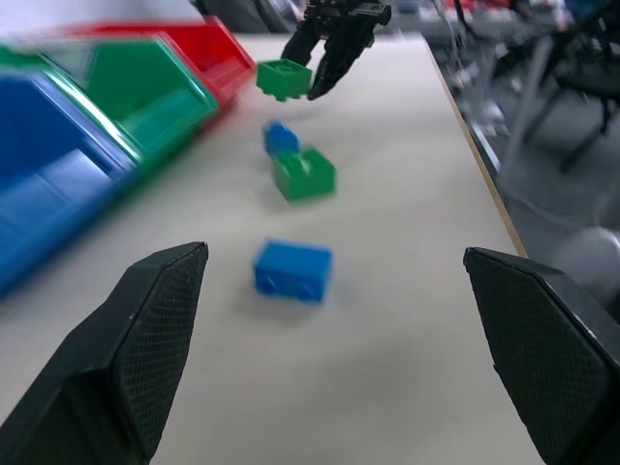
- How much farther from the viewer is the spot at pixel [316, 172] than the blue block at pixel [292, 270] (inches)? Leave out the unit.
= 2.8
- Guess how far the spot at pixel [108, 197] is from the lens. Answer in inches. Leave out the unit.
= 7.8
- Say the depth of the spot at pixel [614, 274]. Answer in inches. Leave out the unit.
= 12.0
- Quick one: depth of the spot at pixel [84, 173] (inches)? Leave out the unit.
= 7.5
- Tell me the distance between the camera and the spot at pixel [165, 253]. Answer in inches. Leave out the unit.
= 3.4
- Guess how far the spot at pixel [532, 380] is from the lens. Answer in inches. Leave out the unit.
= 2.8
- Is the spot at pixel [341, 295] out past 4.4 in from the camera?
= Yes
